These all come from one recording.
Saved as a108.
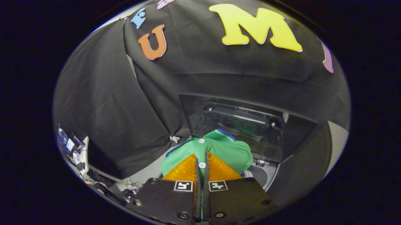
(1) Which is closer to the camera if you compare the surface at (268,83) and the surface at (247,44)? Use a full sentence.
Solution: Depth-wise, of the surface at (268,83) and the surface at (247,44), the nearer is the surface at (247,44).
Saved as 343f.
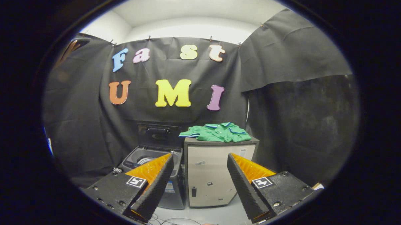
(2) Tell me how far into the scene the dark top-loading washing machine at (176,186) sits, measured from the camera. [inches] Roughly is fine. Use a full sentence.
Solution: The distance from the camera to the dark top-loading washing machine at (176,186) is 18 inches.
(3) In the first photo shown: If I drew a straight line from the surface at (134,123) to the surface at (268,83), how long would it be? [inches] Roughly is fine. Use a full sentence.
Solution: distance from the surface at (134,123) to the surface at (268,83) is roughly 47 inches
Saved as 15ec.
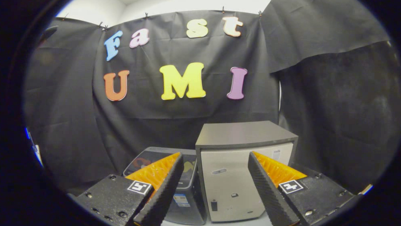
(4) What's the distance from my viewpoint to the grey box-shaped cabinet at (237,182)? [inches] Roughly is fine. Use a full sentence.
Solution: By my estimate, the grey box-shaped cabinet at (237,182) is 18 inches from the camera.
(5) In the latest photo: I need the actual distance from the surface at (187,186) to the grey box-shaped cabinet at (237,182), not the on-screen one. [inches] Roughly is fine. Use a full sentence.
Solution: distance from the surface at (187,186) to the grey box-shaped cabinet at (237,182) is roughly 9 inches
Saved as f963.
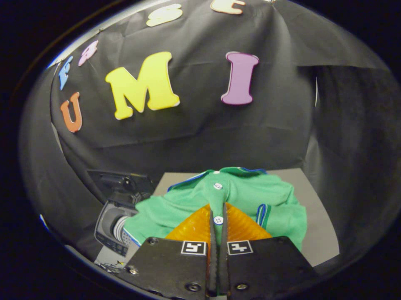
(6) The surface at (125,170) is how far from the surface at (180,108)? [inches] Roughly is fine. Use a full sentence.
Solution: Taking depth into account, the surface at (180,108) and the surface at (125,170) are 24 inches apart.
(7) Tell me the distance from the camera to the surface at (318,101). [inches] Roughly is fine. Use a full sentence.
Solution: The distance between the camera and the surface at (318,101) comes out to 15 inches.
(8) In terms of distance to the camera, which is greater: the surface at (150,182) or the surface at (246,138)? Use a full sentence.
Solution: Of the surface at (150,182) and the surface at (246,138), the one farther from the camera is the surface at (246,138).
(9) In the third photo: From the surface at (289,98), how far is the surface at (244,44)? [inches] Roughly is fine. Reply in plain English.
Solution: Straight-line distance, the surface at (289,98) to the surface at (244,44): 26 inches.
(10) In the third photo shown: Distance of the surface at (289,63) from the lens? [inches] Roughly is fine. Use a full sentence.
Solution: Looking through the camera, the surface at (289,63) is about 26 inches away.
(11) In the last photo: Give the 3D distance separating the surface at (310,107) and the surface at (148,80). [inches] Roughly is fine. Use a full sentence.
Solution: Measured in 3D, the distance from the surface at (310,107) to the surface at (148,80) is 31 inches.
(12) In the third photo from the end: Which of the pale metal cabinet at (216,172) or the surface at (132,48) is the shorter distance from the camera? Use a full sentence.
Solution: Of the pale metal cabinet at (216,172) and the surface at (132,48), the lower depth value goes to the pale metal cabinet at (216,172).
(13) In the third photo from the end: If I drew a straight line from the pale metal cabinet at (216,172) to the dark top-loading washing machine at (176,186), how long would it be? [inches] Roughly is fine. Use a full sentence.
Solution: distance from the pale metal cabinet at (216,172) to the dark top-loading washing machine at (176,186) is roughly 10 inches
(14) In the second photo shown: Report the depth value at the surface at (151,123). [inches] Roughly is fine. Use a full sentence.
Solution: The depth at the surface at (151,123) is 41 inches.
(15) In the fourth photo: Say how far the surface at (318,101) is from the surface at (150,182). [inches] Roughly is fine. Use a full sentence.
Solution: The distance of the surface at (318,101) from the surface at (150,182) is about 32 inches.
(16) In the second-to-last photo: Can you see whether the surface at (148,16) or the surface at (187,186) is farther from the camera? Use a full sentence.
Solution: In terms of distance to the camera, between the surface at (148,16) and the surface at (187,186) the larger belongs to the surface at (148,16).
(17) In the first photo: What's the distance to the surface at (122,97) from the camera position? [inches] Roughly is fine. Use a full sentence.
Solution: Looking through the camera, the surface at (122,97) is about 28 inches away.
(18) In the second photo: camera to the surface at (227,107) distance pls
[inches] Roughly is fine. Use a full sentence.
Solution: The distance between the lens and the surface at (227,107) is 44 inches.
